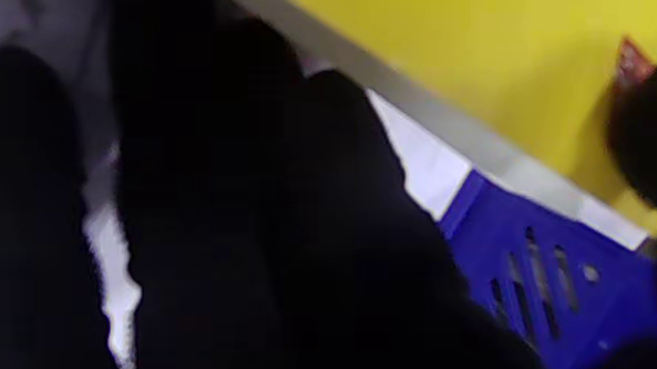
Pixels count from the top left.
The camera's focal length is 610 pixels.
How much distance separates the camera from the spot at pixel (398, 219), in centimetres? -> It's roughly 9.1 centimetres from the lens.
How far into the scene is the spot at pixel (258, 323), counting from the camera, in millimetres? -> Roughly 83 millimetres from the viewpoint.
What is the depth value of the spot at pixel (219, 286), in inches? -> I'd estimate 3.3 inches.
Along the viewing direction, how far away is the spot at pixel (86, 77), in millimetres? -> 107 millimetres, roughly.
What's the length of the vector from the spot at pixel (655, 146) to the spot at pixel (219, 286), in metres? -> Roughly 0.068 metres in a straight line.
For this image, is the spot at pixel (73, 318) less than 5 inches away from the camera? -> yep
